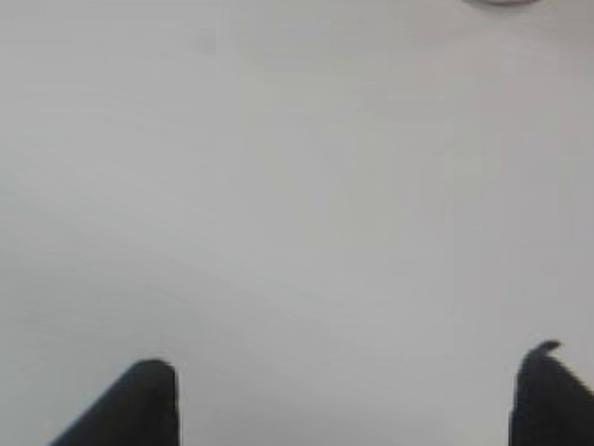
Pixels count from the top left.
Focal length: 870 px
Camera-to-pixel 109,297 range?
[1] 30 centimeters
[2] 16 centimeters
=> 1
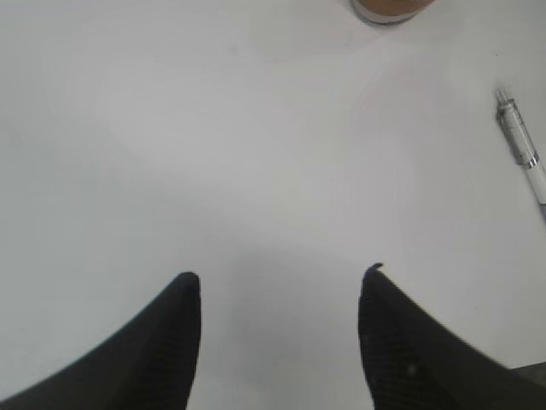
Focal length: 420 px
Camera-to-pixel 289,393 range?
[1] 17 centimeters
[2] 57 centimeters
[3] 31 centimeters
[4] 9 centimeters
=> 3
